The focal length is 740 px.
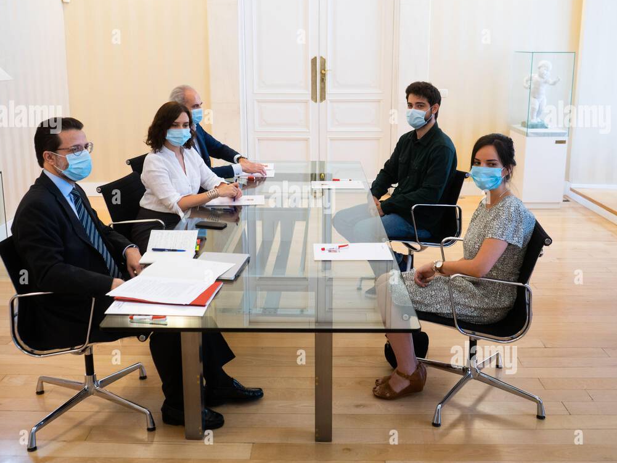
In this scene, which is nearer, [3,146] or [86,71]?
[3,146]

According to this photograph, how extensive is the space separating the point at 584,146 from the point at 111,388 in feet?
18.4

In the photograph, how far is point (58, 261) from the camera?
111 inches

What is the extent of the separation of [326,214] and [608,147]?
15.6 feet

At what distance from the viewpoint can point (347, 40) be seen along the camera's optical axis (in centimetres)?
711

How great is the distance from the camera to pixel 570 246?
19.3 ft

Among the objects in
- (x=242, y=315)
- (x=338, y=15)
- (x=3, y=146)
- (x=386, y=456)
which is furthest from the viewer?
(x=338, y=15)

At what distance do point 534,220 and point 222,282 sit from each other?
1.36 metres

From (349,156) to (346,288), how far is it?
16.0 feet

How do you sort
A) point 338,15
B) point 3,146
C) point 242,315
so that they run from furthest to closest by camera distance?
point 338,15 → point 3,146 → point 242,315

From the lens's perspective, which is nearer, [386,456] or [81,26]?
[386,456]

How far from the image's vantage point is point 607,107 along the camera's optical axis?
24.0ft

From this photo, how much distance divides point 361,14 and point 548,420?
484cm

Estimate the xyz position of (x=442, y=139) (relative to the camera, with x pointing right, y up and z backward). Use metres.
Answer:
(0.77, 0.53, -4.26)

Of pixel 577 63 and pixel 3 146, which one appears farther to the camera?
pixel 577 63

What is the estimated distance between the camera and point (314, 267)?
2.88 metres

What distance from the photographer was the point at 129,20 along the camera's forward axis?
7.17 m

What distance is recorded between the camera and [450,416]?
10.6 feet

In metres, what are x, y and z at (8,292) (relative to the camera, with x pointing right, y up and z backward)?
(-1.95, -0.40, -4.81)

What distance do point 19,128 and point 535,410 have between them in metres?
4.76

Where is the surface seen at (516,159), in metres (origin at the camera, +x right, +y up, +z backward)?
(2.02, 0.70, -7.23)

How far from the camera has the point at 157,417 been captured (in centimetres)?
323

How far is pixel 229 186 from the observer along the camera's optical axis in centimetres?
407
